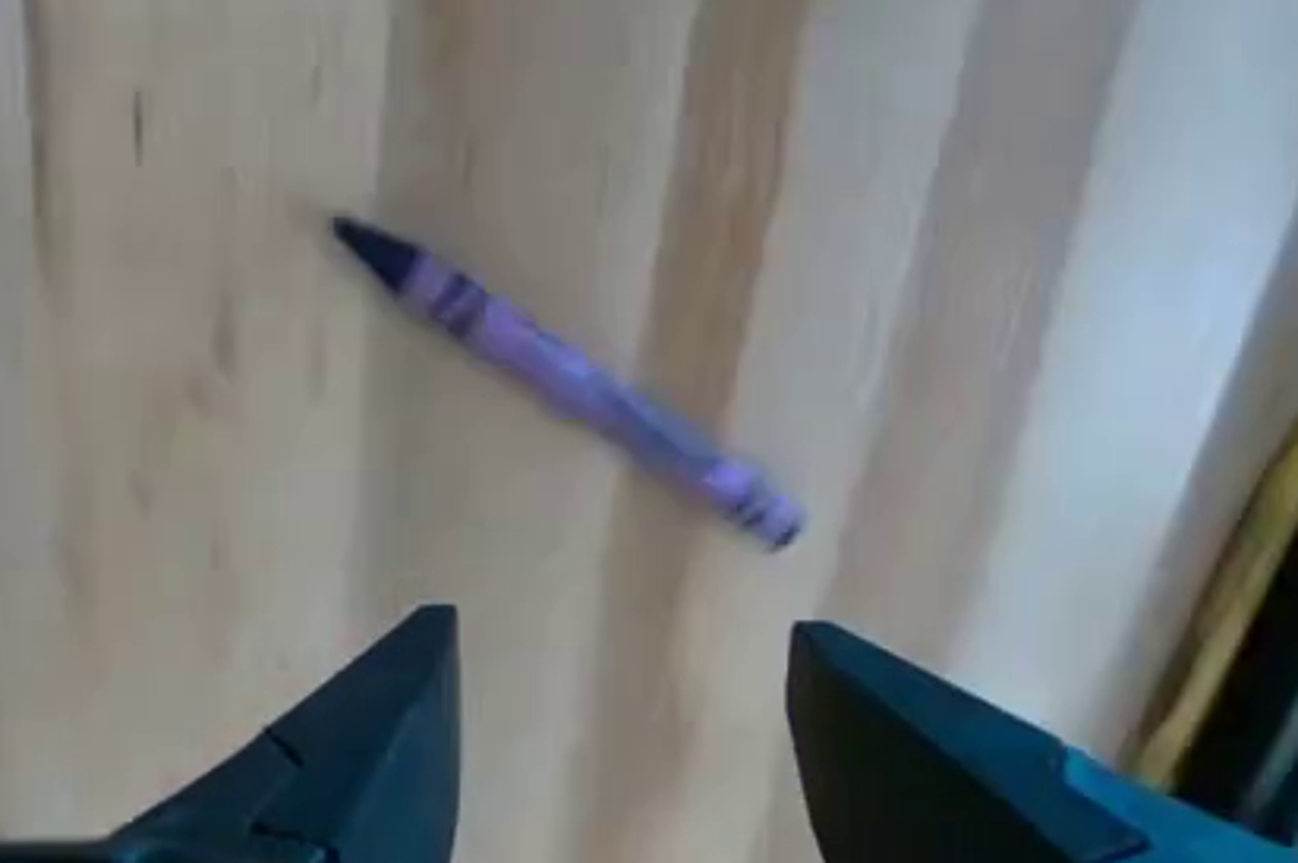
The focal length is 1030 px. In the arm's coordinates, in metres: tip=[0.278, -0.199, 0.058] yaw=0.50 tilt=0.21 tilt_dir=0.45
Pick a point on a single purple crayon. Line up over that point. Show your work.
Single purple crayon: at (568, 382)
Spot straight below the gripper: (534, 450)
Error right in the image ~ 0.006 m
Error up in the image ~ 0.011 m
Image right, in the arm's axes = (cos(yaw), sin(yaw)) = (cos(0.50), sin(0.50)) = (0.878, 0.479)
Image up, in the arm's axes = (-sin(yaw), cos(yaw)) = (-0.479, 0.878)
Move = error right * image right + error up * image up = 0.006 * (0.878, 0.479) + 0.011 * (-0.479, 0.878) = (0.000, 0.013) m
New position = tip + move = (0.278, -0.199) + (0.000, 0.013) = (0.278, -0.186) m
Distance to move = sqrt(0.000**2 + 0.013**2) = 0.013 m
Lined up before the move (within 0.02 m)? 0.013 < 0.02, so yes
